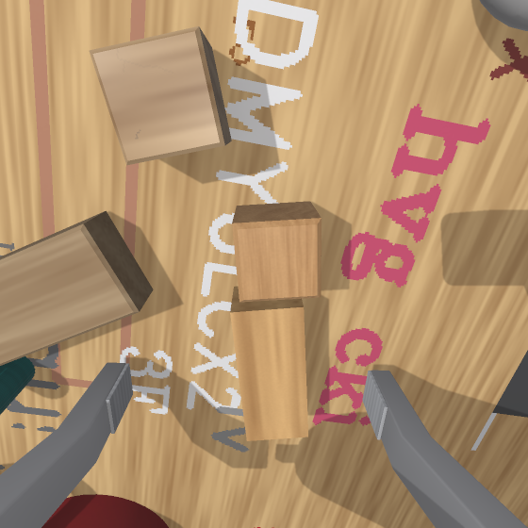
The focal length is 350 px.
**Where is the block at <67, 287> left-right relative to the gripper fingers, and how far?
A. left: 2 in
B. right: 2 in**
A.

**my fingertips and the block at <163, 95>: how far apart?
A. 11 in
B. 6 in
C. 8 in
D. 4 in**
D.

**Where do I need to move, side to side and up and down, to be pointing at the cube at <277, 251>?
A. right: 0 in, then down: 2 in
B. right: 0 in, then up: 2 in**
B.

